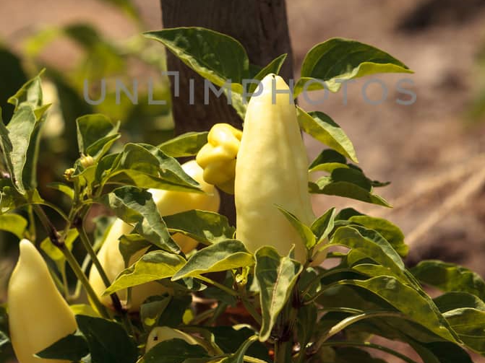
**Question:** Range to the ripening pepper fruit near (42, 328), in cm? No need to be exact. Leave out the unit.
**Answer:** 79

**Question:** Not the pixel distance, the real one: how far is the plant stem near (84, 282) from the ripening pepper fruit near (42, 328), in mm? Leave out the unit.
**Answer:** 27

